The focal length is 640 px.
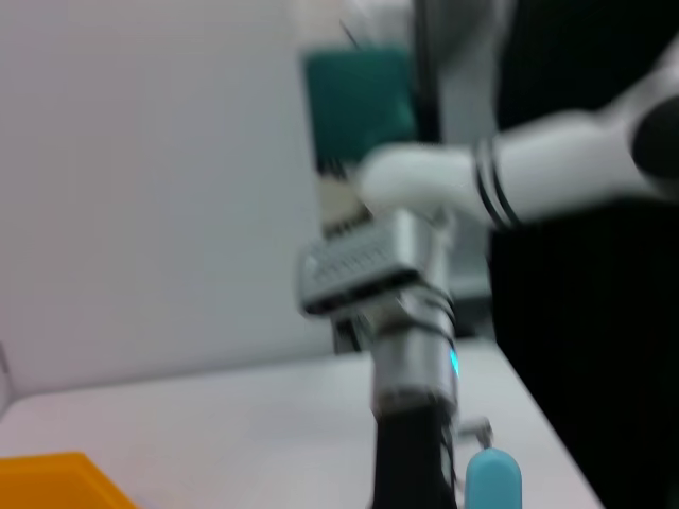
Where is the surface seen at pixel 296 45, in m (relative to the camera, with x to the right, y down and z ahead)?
(-0.038, -0.230, 0.701)

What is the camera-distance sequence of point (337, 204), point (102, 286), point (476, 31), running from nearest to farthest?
point (102, 286) < point (337, 204) < point (476, 31)

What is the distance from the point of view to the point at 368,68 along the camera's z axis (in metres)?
1.593

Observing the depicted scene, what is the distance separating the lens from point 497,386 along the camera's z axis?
73.8cm

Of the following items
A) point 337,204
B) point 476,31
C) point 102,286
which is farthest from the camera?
point 476,31

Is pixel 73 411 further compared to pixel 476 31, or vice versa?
pixel 476 31

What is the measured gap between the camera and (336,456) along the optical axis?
2.118 ft

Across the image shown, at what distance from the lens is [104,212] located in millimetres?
742

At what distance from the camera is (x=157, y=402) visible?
758 millimetres

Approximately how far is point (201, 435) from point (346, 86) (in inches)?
45.51

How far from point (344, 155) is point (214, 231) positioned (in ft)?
3.330

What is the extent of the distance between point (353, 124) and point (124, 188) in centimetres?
102.5

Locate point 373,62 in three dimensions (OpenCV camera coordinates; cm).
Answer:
(10.3, -47.6, 157.9)

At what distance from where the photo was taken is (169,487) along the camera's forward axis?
0.623 metres

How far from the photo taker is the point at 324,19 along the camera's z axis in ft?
7.490

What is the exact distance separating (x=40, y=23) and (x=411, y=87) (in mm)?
1040

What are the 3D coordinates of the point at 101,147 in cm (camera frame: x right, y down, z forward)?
(-25.3, -12.0, 71.5)

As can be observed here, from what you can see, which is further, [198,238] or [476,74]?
[476,74]

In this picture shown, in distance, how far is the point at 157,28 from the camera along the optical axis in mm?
675

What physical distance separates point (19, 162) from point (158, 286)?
204 millimetres

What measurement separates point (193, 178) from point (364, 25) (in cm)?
123.1

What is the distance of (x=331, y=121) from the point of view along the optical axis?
5.627ft
